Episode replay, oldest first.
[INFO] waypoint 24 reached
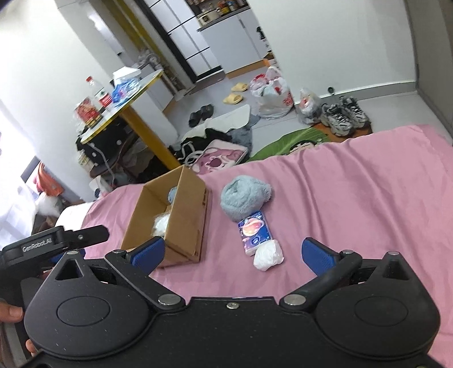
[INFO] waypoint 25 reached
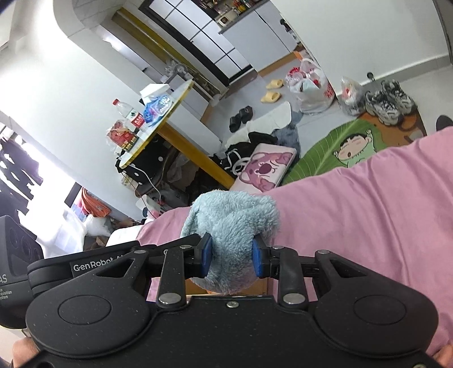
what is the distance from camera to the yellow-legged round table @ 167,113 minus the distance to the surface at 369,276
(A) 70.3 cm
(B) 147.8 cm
A
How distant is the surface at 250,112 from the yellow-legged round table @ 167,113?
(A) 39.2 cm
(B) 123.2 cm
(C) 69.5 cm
B
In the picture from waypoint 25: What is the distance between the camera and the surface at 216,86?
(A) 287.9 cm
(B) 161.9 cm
A
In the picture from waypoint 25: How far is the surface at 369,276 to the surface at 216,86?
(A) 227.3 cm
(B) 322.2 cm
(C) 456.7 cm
B
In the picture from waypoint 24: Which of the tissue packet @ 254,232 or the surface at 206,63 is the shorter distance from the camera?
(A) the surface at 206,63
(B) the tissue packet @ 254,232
B
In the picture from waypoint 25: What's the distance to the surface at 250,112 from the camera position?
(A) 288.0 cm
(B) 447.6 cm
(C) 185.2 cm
C
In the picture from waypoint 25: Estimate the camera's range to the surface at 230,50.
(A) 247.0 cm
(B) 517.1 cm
A
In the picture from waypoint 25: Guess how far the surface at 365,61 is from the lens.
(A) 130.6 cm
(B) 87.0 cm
B
